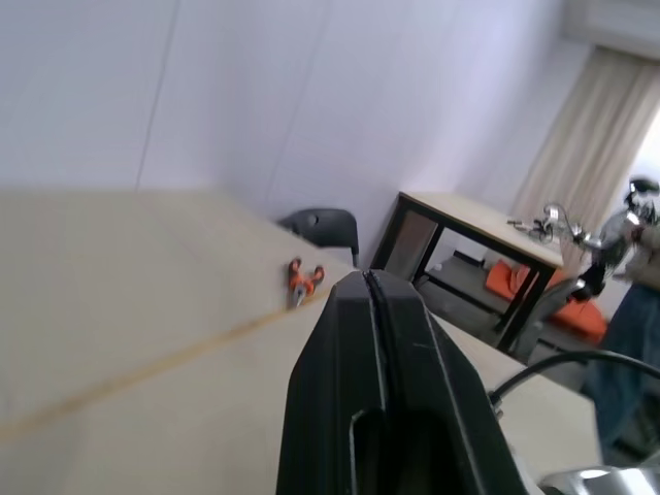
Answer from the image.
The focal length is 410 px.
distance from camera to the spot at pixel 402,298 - 7.7cm.
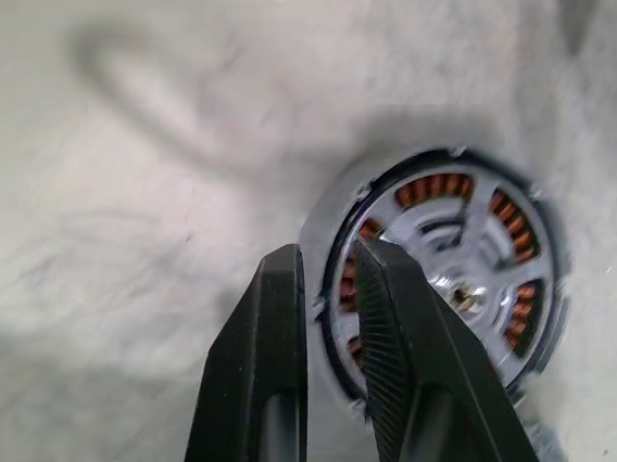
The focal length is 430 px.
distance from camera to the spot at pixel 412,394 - 6.1cm.
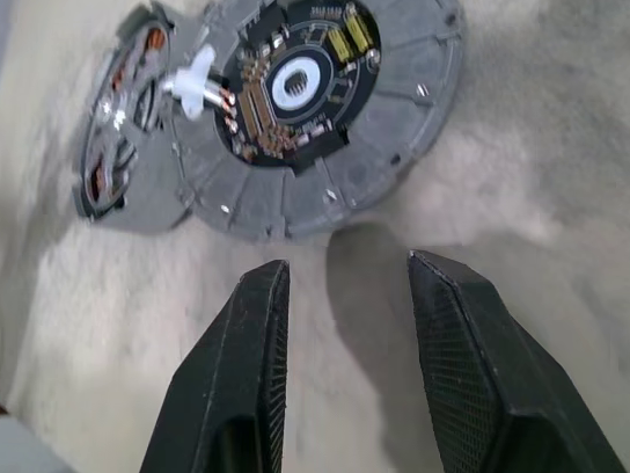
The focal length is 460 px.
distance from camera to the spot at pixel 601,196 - 8.9cm.
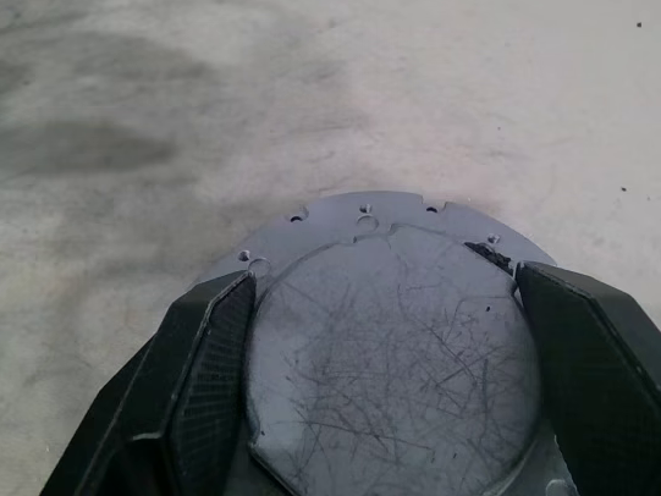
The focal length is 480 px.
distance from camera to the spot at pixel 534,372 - 8.9cm.
